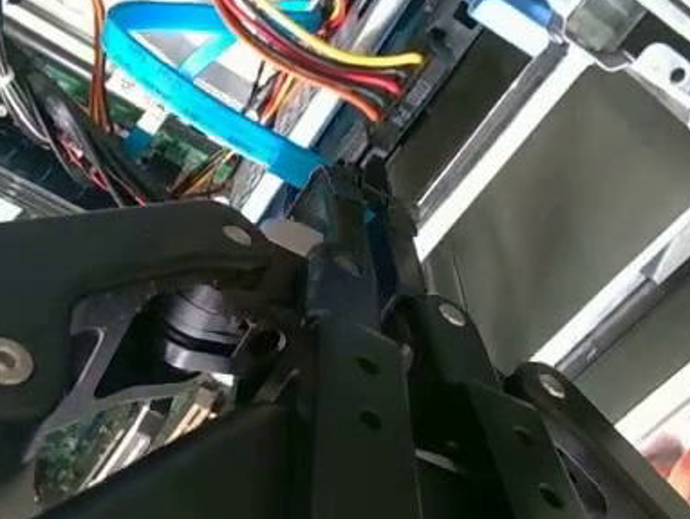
Query: From the camera, how far is the spot at <286, 255>?
Result: Close to 11.8 cm.
Query: Depth of the spot at <598, 509> from the viewer?
Result: Maybe 10.6 cm.
Query: From where the camera sits, does the spot at <114, 158> lie nearer than the spot at <470, 24>? True or false?
Result: False.
Query: Tell me which of the spot at <233, 235> and the spot at <103, 512> sits nearer to the lens.
Result: The nearer one is the spot at <103, 512>.
Query: Please verify whether the lens is less than 22 cm from the spot at <186, 257>. True or false?
Result: True.
Query: Any idea how far the spot at <103, 512> is from the spot at <233, 235>?
Result: About 5.5 cm, straight-line.
